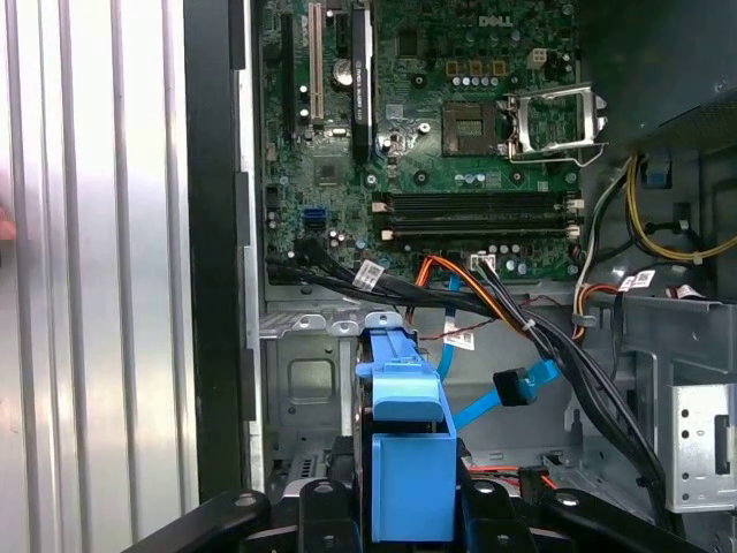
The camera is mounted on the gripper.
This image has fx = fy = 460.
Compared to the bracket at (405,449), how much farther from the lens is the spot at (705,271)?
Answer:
246 mm
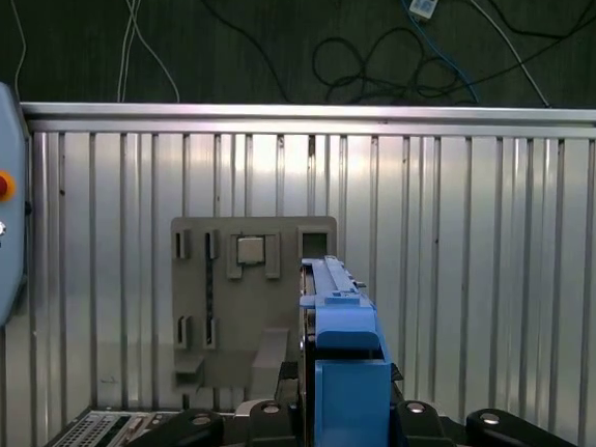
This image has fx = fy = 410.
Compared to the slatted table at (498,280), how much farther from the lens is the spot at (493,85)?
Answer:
808 mm
